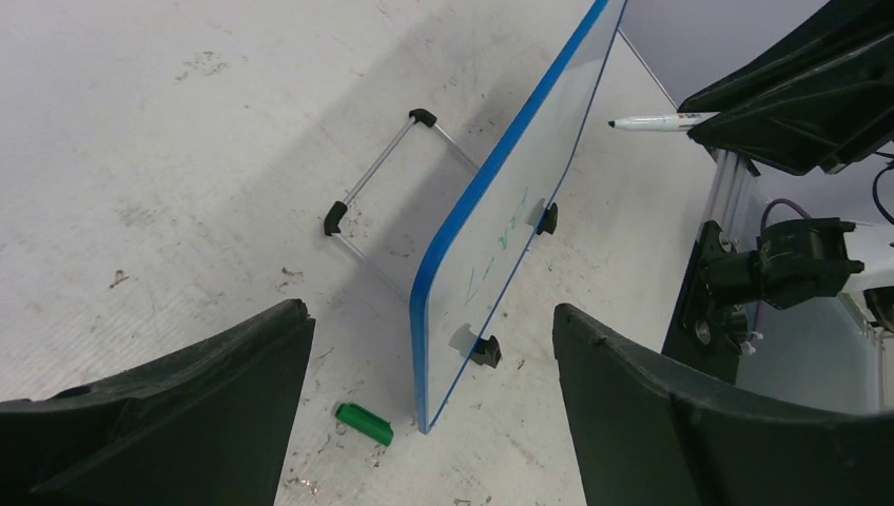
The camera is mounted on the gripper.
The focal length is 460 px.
Operator: To drag a cursor across this photo from the green marker at [352, 415] to the white marker at [678, 121], which way would you move the mouse, right or left?
Robot: right
Operator: With the camera's leftward direction counted as positive, is the sideways correction the gripper needs to line up with the white marker at [678, 121] positive or negative?
Robot: negative
